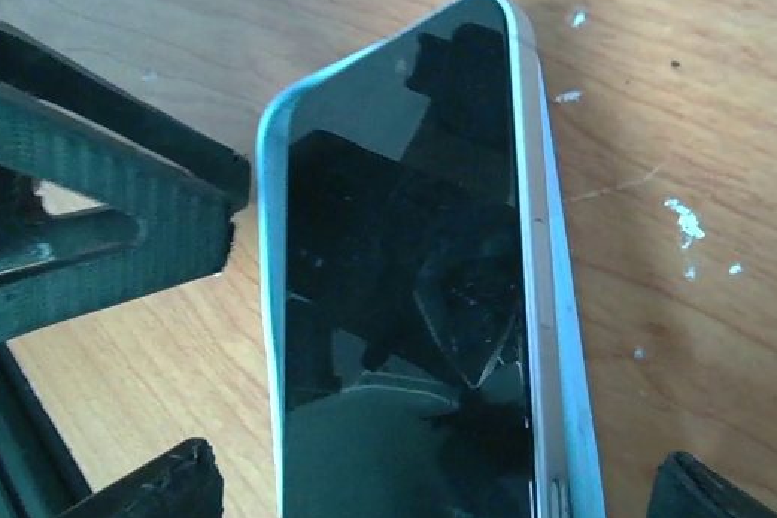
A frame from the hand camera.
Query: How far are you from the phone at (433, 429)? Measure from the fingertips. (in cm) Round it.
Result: 1 centimeter.
